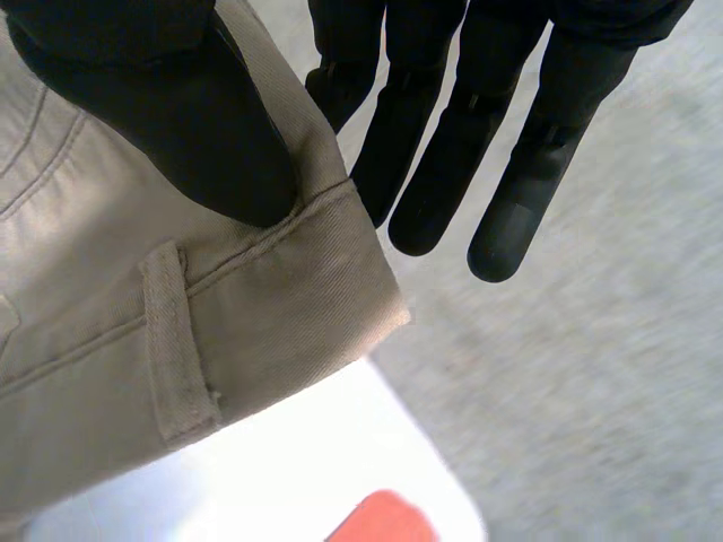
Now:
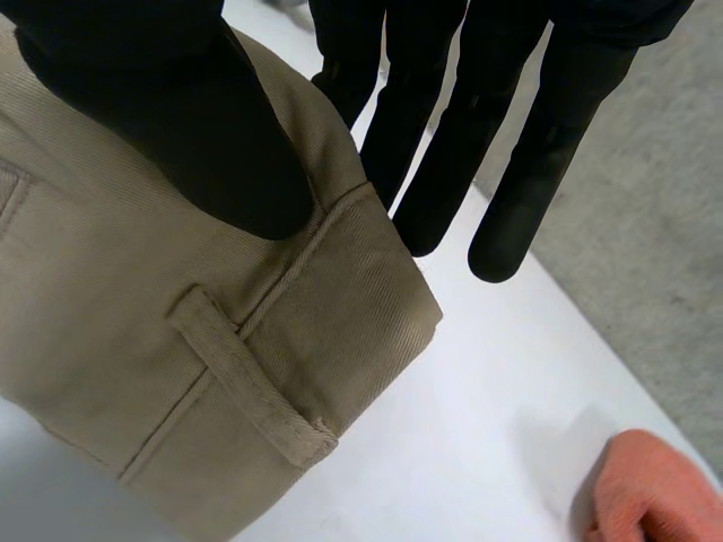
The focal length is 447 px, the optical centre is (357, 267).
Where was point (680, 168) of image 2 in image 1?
[448, 259]
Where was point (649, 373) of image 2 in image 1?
[430, 429]
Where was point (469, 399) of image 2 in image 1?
[213, 478]
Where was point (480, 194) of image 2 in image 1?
hidden
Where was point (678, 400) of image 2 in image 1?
[451, 452]
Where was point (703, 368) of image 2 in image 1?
[468, 424]
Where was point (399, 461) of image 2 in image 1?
out of view
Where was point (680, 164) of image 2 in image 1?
[448, 255]
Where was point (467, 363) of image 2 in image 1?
[222, 442]
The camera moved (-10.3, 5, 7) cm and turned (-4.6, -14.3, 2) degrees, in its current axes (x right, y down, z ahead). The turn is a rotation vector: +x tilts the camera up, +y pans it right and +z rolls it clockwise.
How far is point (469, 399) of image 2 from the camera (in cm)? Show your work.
Match in image 1: (213, 478)
Lens distortion: small
Without the rotation = (213, 478) rotated by (4.6, 14.3, -2) degrees = (338, 430)
Disparity in x = 338 - 469 = -131 px
Pixels from centre = 338 - 357 = -19 px
Depth = (focal length · move right - pixels from centre · move ahead) / disparity = (447 · (-10.3) - (-19) · 7) / (-131) = (-4604.1 - (-133)) / (-131) = -4471.1 / (-131) = 34.1 cm
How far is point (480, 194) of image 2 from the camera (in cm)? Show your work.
Match in image 1: hidden, so can't triangulate
Estimated depth ≈ 68.5 cm
